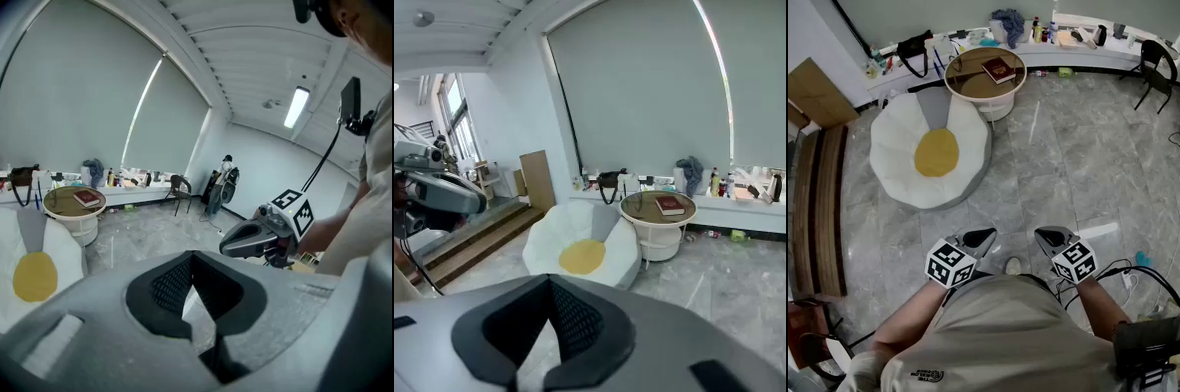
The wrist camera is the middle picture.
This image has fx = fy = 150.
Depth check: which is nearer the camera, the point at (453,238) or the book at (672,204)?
the book at (672,204)
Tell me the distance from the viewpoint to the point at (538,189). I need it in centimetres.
238.2 cm
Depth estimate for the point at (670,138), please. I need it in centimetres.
148.2 cm
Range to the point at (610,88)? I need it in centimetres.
154.3 cm
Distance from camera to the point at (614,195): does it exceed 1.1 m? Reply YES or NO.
YES
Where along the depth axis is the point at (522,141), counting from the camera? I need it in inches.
86.4 in
